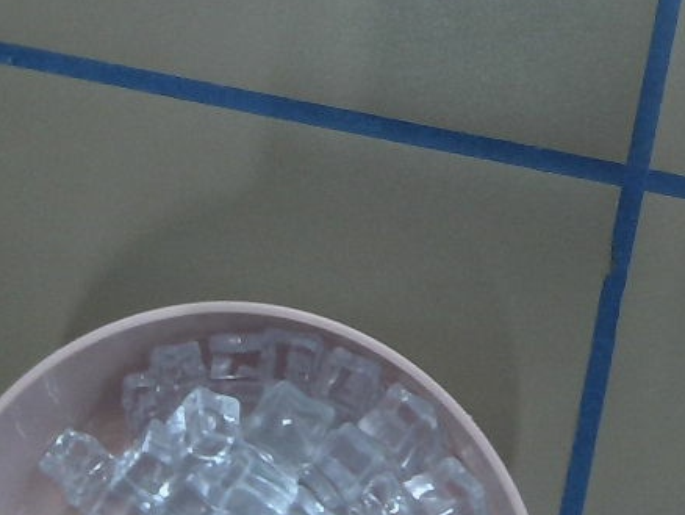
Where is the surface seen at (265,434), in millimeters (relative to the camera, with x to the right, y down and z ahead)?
(-29, 66, 275)

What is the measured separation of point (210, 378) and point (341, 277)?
77 mm

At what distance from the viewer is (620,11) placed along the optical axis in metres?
0.318

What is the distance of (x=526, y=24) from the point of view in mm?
321

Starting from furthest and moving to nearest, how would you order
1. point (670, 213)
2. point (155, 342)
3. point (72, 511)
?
point (670, 213), point (72, 511), point (155, 342)

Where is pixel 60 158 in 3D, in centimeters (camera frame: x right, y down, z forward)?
(-12.9, -4.5, 33.6)

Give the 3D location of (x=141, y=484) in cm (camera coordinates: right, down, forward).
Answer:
(-7.5, 8.5, 27.8)

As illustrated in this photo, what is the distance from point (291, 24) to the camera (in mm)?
328

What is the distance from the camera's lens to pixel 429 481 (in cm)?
27.1

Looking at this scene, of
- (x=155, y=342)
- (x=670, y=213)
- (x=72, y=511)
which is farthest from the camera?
(x=670, y=213)

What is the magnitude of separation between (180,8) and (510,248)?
0.186m

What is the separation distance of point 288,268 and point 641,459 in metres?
0.179

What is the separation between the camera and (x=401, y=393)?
0.896 feet

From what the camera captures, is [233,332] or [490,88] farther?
[490,88]

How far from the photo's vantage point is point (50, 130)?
0.336 meters

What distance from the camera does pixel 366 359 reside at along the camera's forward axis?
0.274 m

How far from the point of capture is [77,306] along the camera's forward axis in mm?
336

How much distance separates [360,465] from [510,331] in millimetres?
96

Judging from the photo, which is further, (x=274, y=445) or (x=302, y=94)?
(x=302, y=94)

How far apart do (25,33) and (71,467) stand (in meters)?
0.195

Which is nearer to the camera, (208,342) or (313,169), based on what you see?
(208,342)

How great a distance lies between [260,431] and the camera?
0.276 metres

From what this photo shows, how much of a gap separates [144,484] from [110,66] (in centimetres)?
18.4
